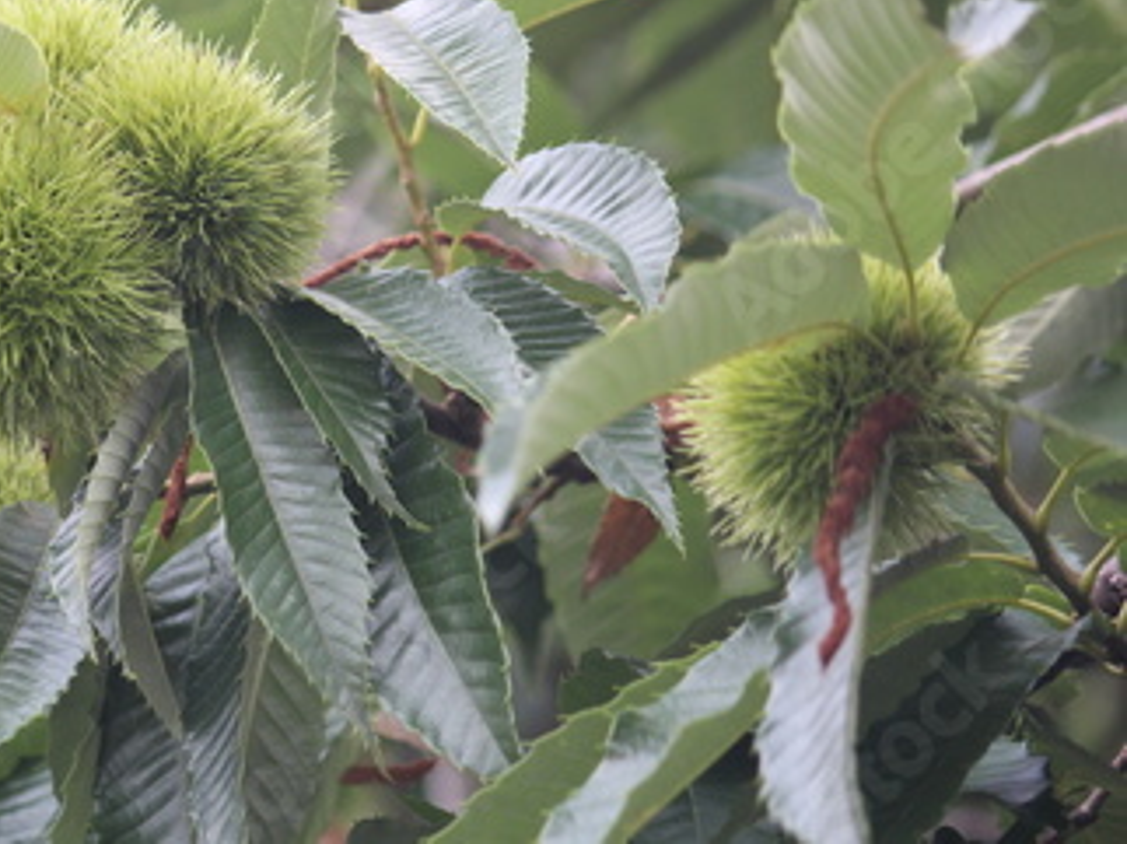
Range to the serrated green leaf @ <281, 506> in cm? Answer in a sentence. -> The serrated green leaf @ <281, 506> sits about 71.6 cm away.
